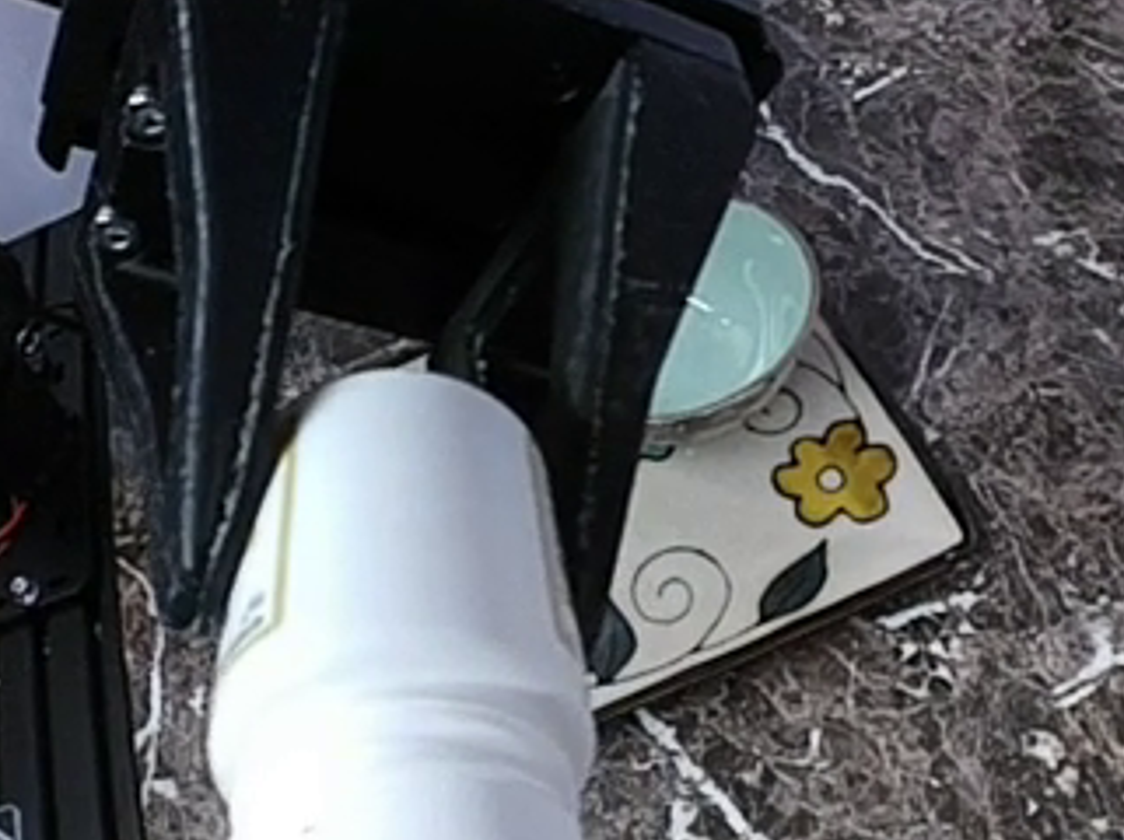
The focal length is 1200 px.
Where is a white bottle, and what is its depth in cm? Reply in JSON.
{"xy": [397, 733], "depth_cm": 8.6}
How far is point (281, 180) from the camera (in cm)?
12.2
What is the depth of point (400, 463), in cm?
10.8
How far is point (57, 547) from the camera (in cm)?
54.6
